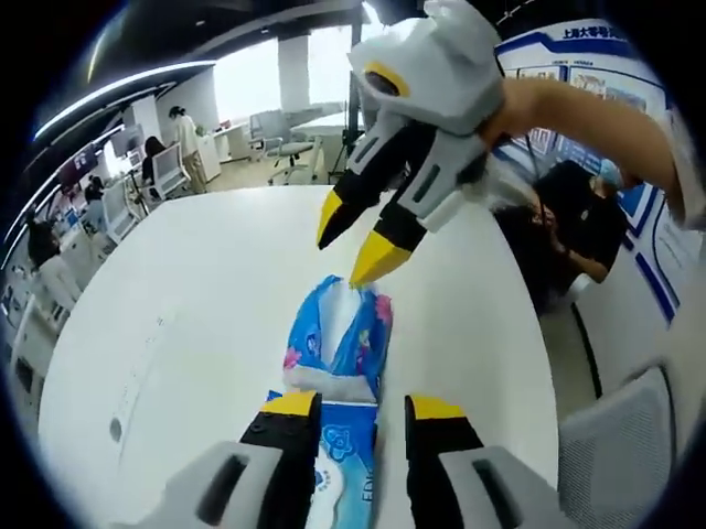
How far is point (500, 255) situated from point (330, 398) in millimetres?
388

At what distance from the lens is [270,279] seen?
33.9 centimetres

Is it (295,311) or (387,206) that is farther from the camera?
(295,311)

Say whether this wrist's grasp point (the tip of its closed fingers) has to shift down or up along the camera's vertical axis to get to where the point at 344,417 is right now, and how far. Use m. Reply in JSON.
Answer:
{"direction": "down", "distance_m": 0.055}

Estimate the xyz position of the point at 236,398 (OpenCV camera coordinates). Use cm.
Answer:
(-14.5, 12.5, 21.4)

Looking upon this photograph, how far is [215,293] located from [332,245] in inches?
8.48

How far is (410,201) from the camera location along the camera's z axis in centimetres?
13.0

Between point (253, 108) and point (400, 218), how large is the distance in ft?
15.623

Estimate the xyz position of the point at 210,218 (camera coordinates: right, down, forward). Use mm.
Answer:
(-400, -180, 486)

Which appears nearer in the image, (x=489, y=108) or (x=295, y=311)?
(x=489, y=108)

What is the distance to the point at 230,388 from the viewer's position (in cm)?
22.1

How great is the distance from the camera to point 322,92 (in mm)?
2805

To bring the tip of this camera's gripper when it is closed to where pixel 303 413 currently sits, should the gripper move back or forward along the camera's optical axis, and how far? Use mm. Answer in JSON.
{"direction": "back", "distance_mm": 43}

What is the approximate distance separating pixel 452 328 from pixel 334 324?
0.158 metres

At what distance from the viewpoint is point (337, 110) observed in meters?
3.051

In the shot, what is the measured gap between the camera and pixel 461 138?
0.338 ft

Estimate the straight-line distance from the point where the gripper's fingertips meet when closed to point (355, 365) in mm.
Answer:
81

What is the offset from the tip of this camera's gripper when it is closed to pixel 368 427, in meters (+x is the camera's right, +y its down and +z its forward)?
(0.006, 0.061, 0.039)

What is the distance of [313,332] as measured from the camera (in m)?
0.214

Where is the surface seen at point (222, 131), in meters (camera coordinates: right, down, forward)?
(-2.394, -2.641, 2.695)

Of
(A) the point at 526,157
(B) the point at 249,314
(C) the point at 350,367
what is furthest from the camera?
(A) the point at 526,157

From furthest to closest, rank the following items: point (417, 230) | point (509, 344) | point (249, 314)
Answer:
point (249, 314) > point (509, 344) > point (417, 230)

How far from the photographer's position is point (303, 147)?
2.097 meters

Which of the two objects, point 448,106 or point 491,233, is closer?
point 448,106

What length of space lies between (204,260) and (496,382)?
517 millimetres

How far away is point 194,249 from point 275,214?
0.658 ft

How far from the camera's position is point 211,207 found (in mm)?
532
